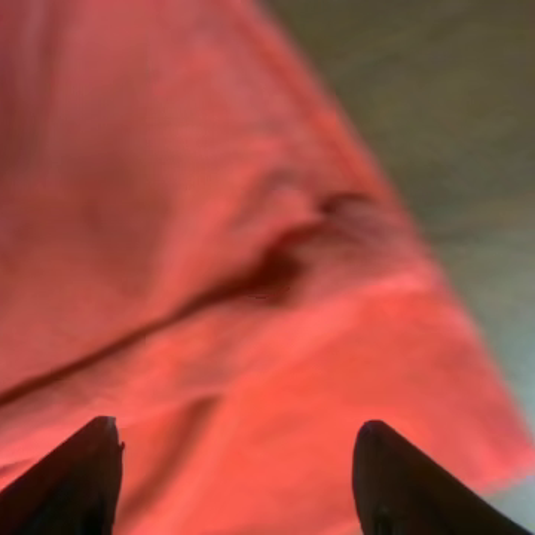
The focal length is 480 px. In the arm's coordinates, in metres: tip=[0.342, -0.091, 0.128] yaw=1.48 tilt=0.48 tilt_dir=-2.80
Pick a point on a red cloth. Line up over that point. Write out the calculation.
Red cloth: pixel (100, 237)
Where the gripper would land: (298, 342)
Offset right in the picture ≈ -0.101 m
Offset up in the picture ≈ 0.050 m
Picture right, in the arm's axes = (cos(yaw), sin(yaw)) = (cos(1.48), sin(1.48)) = (0.091, 0.996)
Picture up, in the arm's axes = (-sin(yaw), cos(yaw)) = (-0.996, 0.091)
Move = offset right × picture right + offset up × picture up = -0.101 × (0.091, 0.996) + 0.050 × (-0.996, 0.091) = (-0.059, -0.096) m
Target = tip + move = (0.342, -0.091) + (-0.059, -0.096) = (0.283, -0.187) m
Length of the move = √((-0.059)² + (-0.096)²) = 0.113 m
Lined up already (within 0.02 m)? 0.113 ≥ 0.02, so no
